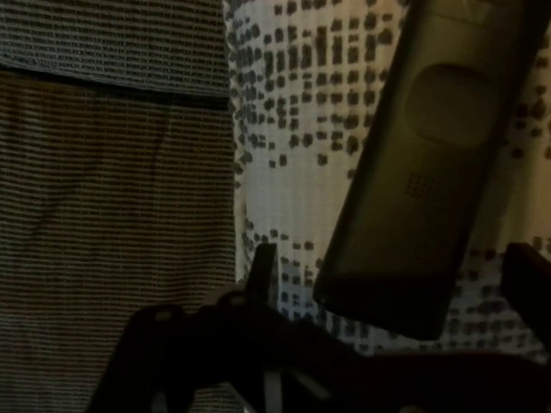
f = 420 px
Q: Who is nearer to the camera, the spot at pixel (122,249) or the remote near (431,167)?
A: the remote near (431,167)
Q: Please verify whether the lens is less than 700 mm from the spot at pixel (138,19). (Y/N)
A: Y
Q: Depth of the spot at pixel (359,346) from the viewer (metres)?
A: 0.192 m
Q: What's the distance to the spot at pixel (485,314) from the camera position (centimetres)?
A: 18.0 cm
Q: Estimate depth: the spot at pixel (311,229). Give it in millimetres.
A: 189 mm
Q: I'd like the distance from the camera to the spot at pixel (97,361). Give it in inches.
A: 15.5 in
